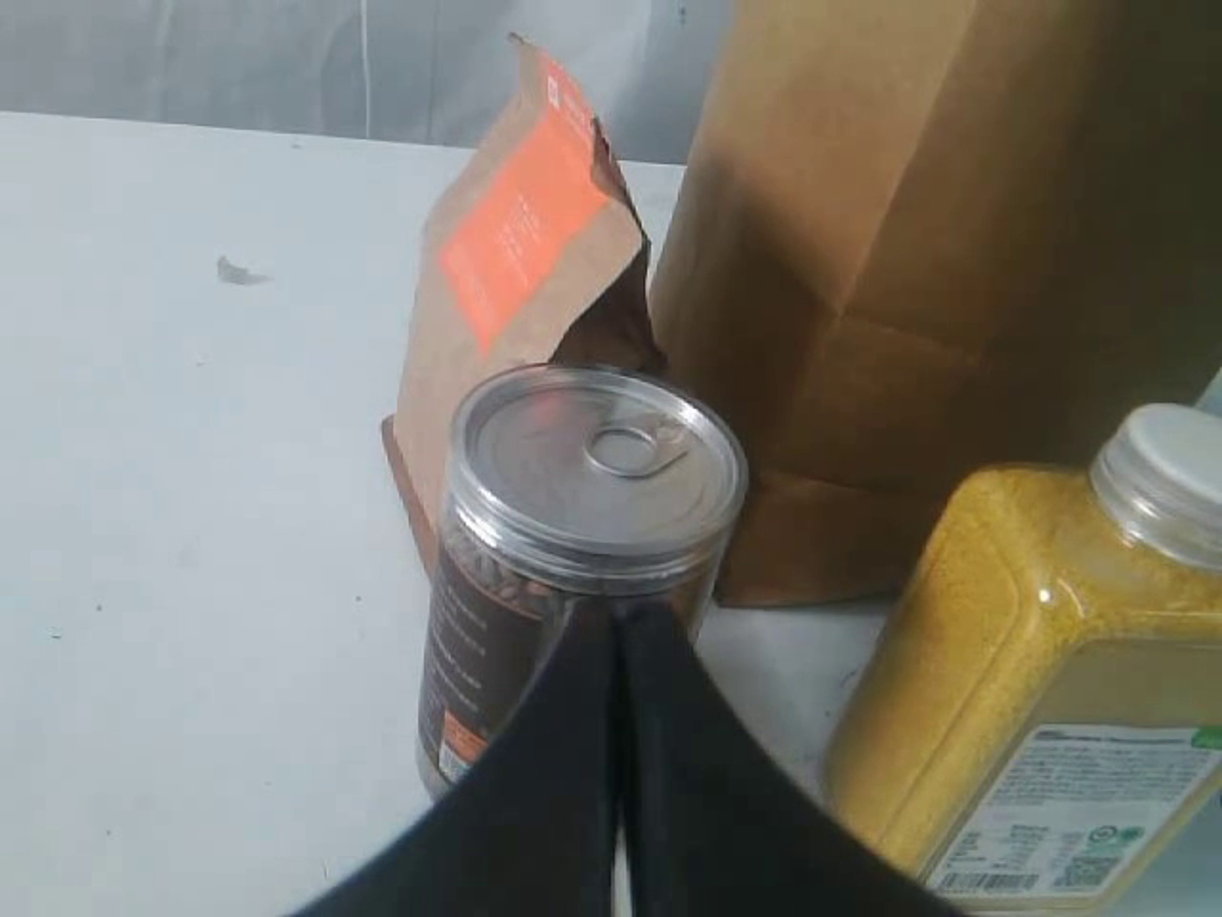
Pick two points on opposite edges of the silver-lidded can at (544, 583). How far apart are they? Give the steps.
Real size ≈ 6.5 cm
Opposite edges: (436, 571), (705, 603)
Apparent size = √((705 - 436)² + (603 - 571)²) = 271 px
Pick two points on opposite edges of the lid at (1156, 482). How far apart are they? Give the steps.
Real size ≈ 3.3 cm
Opposite edges: (1156, 405), (1156, 547)
Apparent size = 547 - 405 = 142 px
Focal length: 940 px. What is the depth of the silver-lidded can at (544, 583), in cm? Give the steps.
Distance from the camera = focal length · real size / apparent size = 940 · 6.5 / 271 = 22.5 cm
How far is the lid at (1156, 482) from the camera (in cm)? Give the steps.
Distance from the camera = focal length · real size / apparent size = 940 · 3.3 / 142 = 21.8 cm
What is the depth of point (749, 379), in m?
0.305
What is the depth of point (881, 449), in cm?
29.6
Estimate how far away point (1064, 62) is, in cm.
21.5
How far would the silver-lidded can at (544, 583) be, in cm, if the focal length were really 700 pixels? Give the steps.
Distance from the camera = focal length · real size / apparent size = 700 · 6.5 / 271 = 16.8 cm
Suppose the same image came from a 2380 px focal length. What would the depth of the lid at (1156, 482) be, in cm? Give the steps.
Distance from the camera = focal length · real size / apparent size = 2380 · 3.3 / 142 = 55.3 cm
